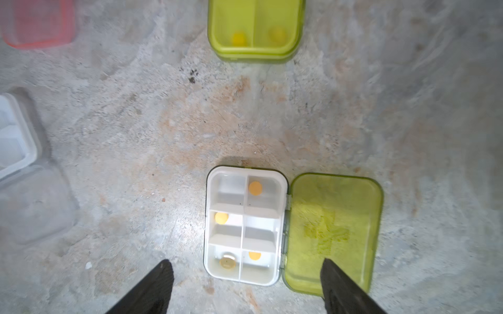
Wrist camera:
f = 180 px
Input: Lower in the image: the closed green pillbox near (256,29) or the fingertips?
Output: the fingertips
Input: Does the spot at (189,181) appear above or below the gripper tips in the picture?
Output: above
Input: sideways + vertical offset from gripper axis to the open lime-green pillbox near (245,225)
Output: right by 1 mm and down by 33 mm
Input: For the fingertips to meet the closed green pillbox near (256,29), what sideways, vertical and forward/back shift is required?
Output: right by 8 mm, up by 114 mm and forward by 96 mm
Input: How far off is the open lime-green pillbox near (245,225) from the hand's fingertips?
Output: ~71 mm
